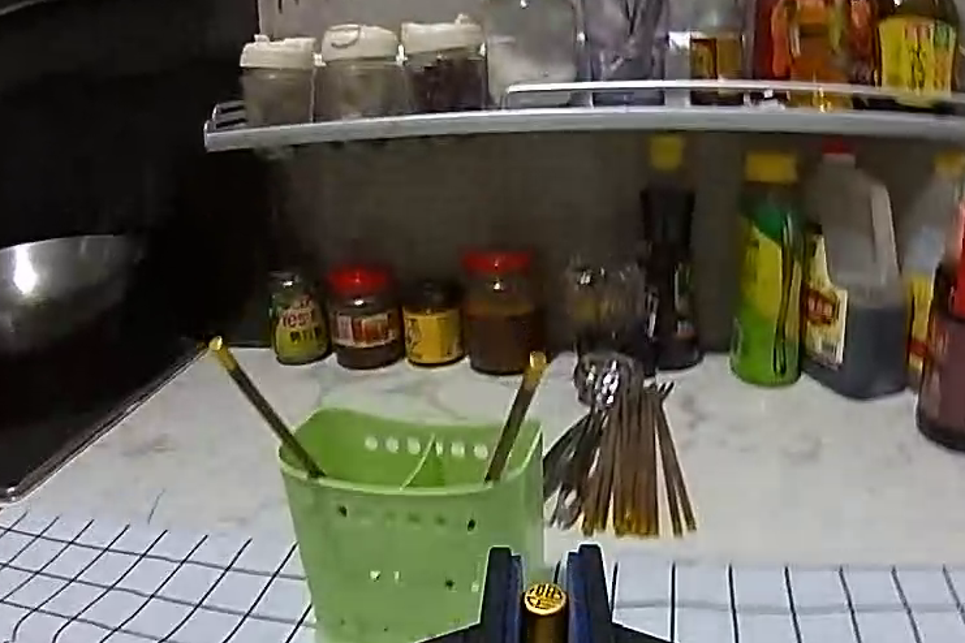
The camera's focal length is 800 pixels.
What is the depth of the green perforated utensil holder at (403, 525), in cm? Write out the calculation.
Physical size ≈ 14.1 cm
Edges: (296, 535), (542, 532)
Size in pixels = √((542 − 296)² + (535 − 532)²) = 246 px
Distance from the camera = focal length × physical size / size in pixels = 800 × 14.1 / 246 = 45.9 cm
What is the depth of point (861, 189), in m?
0.761
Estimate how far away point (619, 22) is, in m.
0.733
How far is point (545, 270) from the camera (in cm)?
92.1
